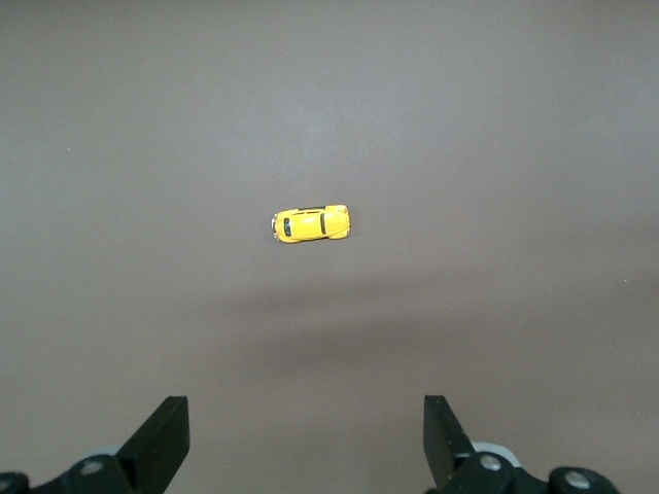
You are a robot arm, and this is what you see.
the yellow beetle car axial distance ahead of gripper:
15.8 inches
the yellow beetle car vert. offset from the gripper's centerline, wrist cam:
up by 2.7 inches
